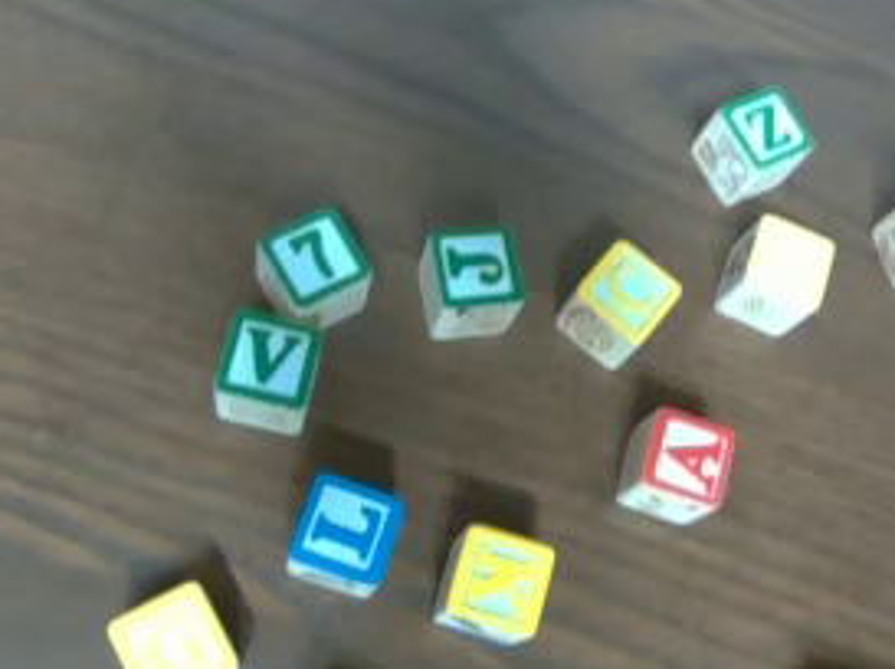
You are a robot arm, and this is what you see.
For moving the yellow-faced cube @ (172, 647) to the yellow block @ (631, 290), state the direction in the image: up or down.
up
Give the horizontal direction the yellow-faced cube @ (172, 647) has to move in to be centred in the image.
right
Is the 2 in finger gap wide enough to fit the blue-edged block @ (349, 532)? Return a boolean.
True
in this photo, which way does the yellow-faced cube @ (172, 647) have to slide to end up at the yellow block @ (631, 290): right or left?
right
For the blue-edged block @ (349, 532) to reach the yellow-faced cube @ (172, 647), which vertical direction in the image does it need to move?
down
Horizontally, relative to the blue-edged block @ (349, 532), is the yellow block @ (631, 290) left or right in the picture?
right
